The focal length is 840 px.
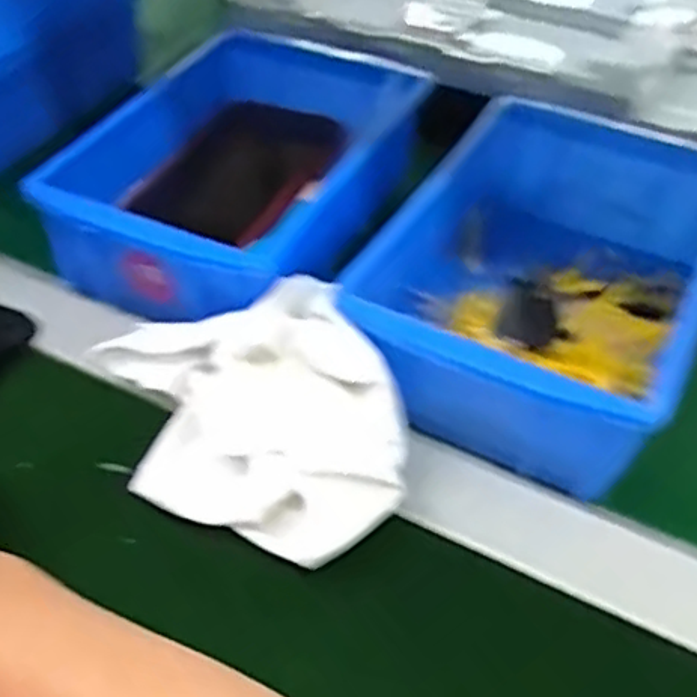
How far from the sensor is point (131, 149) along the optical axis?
1.480 ft

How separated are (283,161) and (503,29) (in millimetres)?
187

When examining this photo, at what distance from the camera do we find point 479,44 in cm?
57.4

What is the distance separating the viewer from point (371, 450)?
0.339 meters

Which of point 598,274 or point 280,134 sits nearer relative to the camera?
point 598,274

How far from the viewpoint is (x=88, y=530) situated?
33.1 centimetres

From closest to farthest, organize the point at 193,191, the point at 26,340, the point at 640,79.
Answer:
the point at 26,340
the point at 193,191
the point at 640,79

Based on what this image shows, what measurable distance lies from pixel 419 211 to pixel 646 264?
5.59 inches

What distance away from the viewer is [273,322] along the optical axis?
1.204ft

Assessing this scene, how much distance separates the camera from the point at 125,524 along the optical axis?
0.331 metres

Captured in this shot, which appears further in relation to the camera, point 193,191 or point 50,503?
point 193,191

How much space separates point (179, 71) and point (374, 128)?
116mm

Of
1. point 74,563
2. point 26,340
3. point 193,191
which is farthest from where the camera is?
point 193,191

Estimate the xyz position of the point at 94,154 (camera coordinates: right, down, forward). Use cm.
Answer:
(-12.9, -9.8, 42.1)

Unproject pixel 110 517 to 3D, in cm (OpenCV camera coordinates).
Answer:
(-9.8, 6.9, 33.3)

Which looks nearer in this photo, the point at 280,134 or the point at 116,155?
the point at 116,155

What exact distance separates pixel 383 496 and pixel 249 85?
0.278m

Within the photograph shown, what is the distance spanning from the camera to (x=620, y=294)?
17.15 inches

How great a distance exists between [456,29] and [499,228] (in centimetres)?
15.9

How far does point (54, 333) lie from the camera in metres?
0.405

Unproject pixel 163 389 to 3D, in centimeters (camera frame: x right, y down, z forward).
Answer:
(-8.3, 1.8, 37.0)

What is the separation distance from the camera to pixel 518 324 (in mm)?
431

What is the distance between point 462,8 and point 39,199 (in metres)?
0.333
